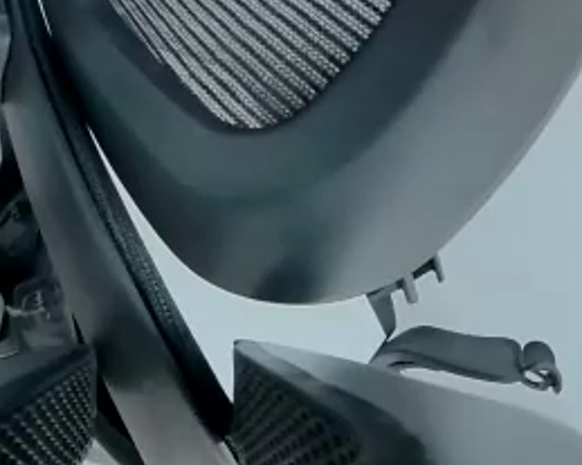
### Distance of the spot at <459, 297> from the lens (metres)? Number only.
2.213

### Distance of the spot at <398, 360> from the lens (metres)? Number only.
1.537

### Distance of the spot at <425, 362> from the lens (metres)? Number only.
1.449

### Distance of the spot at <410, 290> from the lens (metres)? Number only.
1.361

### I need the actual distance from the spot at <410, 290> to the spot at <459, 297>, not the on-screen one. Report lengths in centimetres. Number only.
106.6

